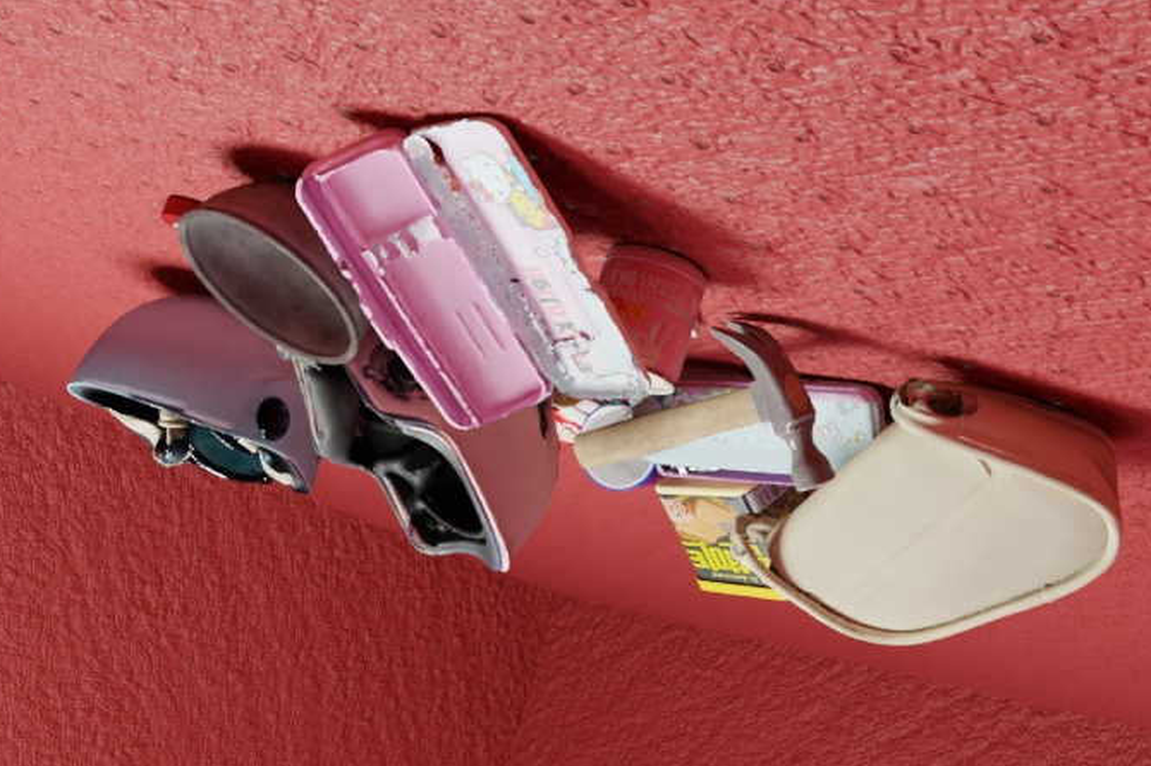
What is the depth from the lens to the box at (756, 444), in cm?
120.0
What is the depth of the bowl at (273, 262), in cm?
106.2
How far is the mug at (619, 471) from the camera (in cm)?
134.9
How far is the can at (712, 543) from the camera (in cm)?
129.2
